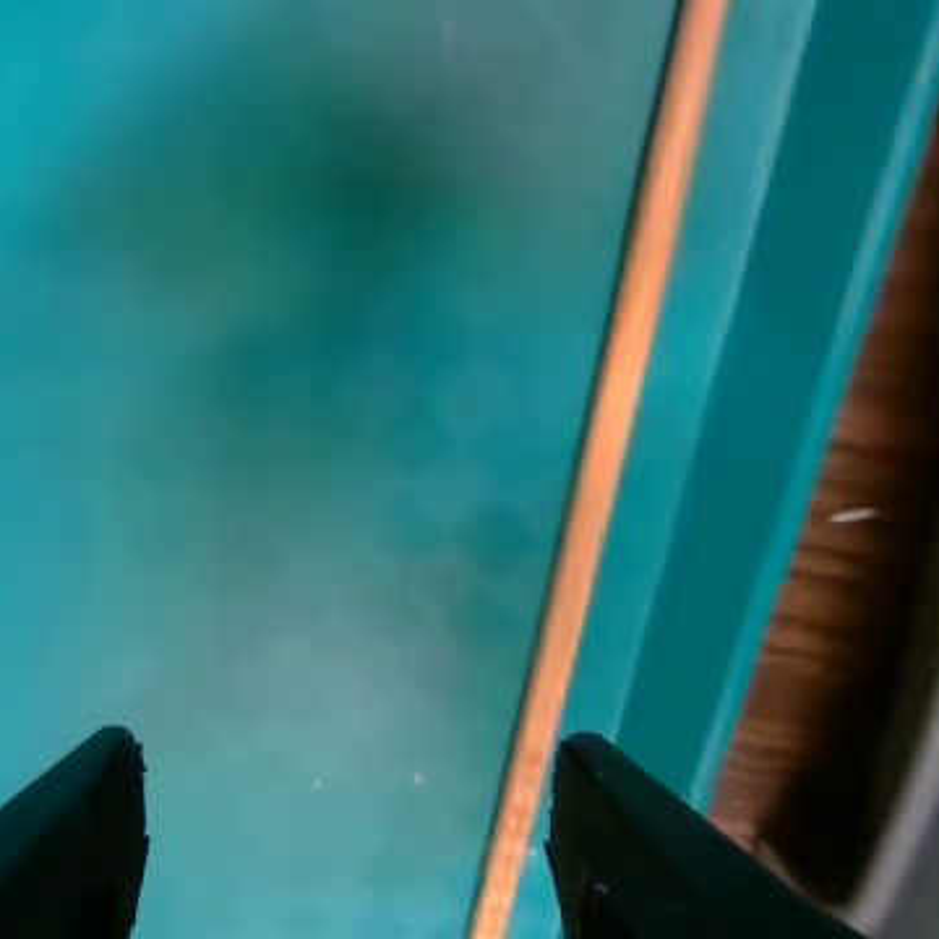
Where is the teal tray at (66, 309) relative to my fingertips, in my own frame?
48 mm left, 35 mm up, 72 mm forward
